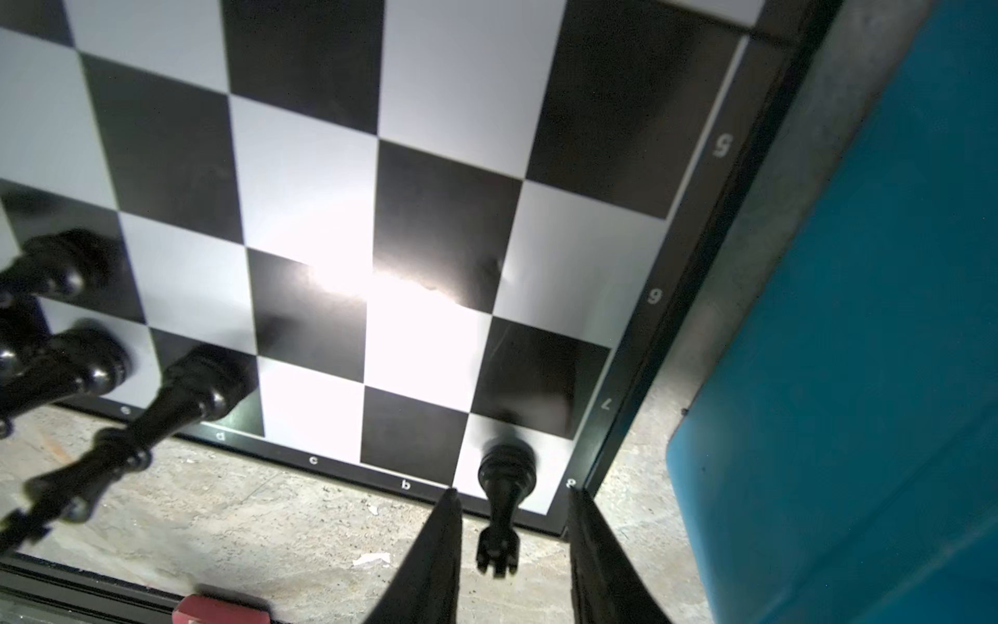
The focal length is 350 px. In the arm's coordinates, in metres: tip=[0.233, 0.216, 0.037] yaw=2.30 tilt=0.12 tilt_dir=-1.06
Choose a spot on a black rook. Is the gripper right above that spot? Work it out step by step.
Black rook: at (504, 469)
Going straight down, the gripper lands at: (508, 508)
Offset right in the image ≈ -0.002 m
Offset up in the image ≈ 0.002 m
Image right, in the arm's axes = (cos(yaw), sin(yaw)) = (cos(2.30), sin(2.30)) = (-0.666, 0.746)
Image up, in the arm's axes = (-sin(yaw), cos(yaw)) = (-0.746, -0.666)
Move = offset right × image right + offset up × image up = -0.002 × (-0.666, 0.746) + 0.002 × (-0.746, -0.666) = (0.000, -0.003) m
Target = tip + move = (0.233, 0.216) + (0.000, -0.003) = (0.233, 0.213) m
Distance to move = √(0.000² + (-0.003)²) = 0.003 m
Lined up (within 0.02 m)? 0.003 < 0.02, so yes
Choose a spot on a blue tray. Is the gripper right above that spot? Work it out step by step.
Blue tray: at (864, 324)
Going straight down, the gripper lands at: (508, 508)
Offset right in the image ≈ 0.066 m
Offset up in the image ≈ 0.056 m
Image right, in the arm's axes = (cos(yaw), sin(yaw)) = (cos(2.30), sin(2.30)) = (-0.666, 0.746)
Image up, in the arm's axes = (-sin(yaw), cos(yaw)) = (-0.746, -0.666)
Move = offset right × image right + offset up × image up = 0.066 × (-0.666, 0.746) + 0.056 × (-0.746, -0.666) = (-0.086, 0.012) m
Target = tip + move = (0.233, 0.216) + (-0.086, 0.012) = (0.147, 0.228) m
Distance to move = √((-0.086)² + 0.012²) = 0.087 m
Lined up (within 0.02 m)? 0.087 ≥ 0.02, so no
